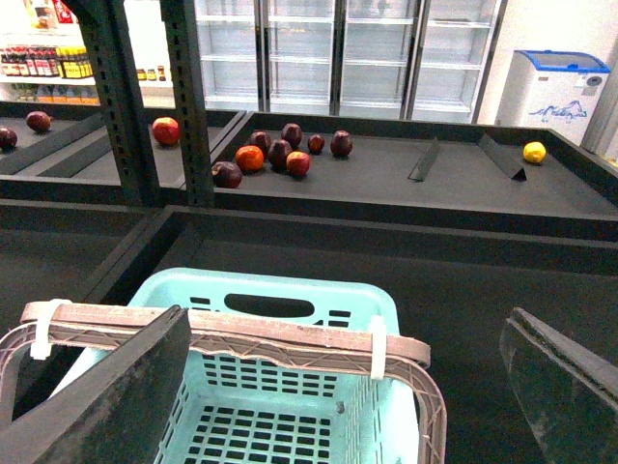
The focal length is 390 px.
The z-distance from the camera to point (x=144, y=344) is 8.1 cm.
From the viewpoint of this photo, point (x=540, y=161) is 133.1 cm away.
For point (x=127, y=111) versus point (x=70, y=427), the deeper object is point (x=127, y=111).
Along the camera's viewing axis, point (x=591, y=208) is 106.0 cm out.
